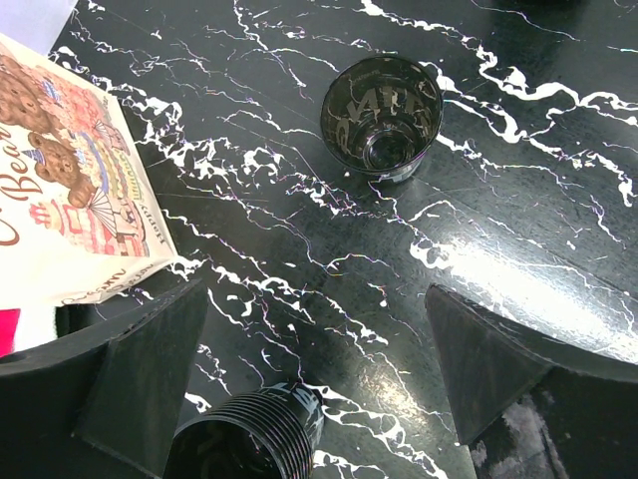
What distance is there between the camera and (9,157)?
10.43 inches

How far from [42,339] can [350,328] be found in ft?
1.067

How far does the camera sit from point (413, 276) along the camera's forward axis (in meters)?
0.350

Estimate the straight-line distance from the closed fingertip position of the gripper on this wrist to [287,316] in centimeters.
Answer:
23.3

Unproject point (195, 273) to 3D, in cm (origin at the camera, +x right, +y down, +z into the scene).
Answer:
(-12.9, 3.2, 40.2)

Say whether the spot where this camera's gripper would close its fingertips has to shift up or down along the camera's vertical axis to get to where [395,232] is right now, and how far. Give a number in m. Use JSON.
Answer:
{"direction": "up", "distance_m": 0.030}

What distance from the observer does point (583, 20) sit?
0.336 meters

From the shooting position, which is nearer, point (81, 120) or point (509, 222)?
point (509, 222)

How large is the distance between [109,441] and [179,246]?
0.345m

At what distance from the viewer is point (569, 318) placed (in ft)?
1.041

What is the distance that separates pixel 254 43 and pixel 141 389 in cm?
40.2

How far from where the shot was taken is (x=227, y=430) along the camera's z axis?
0.982 ft

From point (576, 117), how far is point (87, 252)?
16.39 inches

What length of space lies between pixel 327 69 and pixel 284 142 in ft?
0.277

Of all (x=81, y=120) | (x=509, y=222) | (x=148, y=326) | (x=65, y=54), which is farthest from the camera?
(x=65, y=54)

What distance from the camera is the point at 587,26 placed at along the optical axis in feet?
1.097

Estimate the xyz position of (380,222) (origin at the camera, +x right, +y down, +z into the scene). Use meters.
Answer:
(0.056, -0.020, 0.362)

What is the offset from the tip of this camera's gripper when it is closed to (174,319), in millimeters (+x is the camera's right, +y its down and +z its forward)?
(-43, 4, -31)

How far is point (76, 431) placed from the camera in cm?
7.1

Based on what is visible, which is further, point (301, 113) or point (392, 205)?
point (301, 113)

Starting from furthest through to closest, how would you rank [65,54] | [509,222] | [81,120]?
[65,54]
[81,120]
[509,222]

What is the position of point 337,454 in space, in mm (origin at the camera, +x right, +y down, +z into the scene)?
(15, 192, 352)

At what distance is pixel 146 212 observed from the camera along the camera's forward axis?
38.7 cm

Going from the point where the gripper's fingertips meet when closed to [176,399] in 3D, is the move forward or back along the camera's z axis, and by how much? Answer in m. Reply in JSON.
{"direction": "back", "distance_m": 0.027}

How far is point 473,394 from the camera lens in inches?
4.15

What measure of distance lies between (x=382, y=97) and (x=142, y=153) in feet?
0.899

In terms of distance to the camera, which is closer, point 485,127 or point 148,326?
point 148,326
